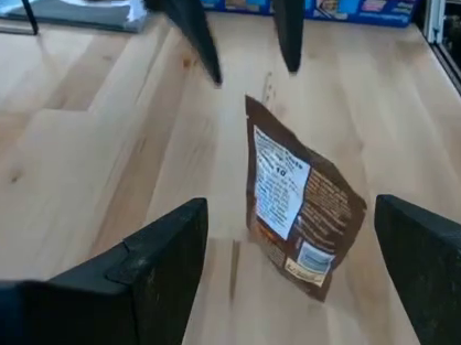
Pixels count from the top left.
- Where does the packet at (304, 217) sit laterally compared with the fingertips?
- Right: 0.6 inches.
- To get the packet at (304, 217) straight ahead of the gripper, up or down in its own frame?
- Down.
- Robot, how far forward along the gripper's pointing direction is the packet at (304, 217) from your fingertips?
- 2.8 inches.
